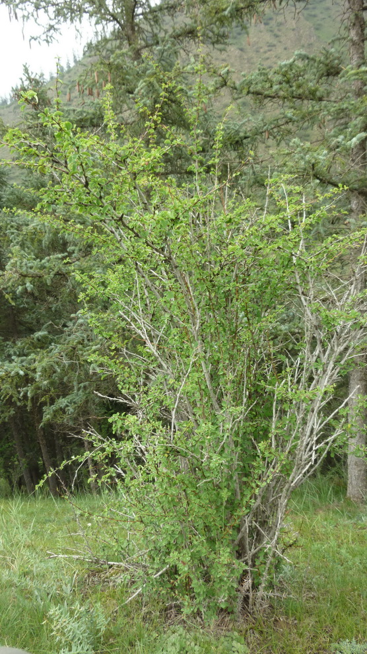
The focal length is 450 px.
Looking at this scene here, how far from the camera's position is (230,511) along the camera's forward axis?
10.1 feet

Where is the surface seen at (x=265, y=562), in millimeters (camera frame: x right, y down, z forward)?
(564, 1614, 3109)

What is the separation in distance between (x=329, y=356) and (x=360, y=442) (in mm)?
4128

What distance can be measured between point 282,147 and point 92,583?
222 inches

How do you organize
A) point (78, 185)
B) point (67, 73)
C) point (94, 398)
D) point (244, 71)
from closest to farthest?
point (78, 185)
point (244, 71)
point (94, 398)
point (67, 73)

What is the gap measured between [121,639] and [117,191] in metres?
2.78

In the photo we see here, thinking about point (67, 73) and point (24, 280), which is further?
point (67, 73)

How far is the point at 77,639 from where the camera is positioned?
274 cm

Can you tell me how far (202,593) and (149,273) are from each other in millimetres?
2153

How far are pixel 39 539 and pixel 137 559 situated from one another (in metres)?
2.19

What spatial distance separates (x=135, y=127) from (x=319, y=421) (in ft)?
22.0

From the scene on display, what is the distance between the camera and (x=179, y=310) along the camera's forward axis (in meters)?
3.04

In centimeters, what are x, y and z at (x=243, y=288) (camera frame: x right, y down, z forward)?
(40, -26, 306)

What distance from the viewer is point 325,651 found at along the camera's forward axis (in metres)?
2.86

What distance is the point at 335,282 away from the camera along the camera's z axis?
6.34 meters

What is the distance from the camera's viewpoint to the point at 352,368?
3057 millimetres

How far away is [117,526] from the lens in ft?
12.2

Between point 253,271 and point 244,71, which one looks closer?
point 253,271

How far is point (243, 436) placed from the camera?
316cm

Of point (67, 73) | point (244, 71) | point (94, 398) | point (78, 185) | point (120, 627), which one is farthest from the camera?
point (67, 73)

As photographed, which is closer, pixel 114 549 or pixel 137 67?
pixel 114 549

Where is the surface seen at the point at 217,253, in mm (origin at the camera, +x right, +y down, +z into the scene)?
(238, -514, 3168)

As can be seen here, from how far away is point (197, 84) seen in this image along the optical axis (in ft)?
11.3
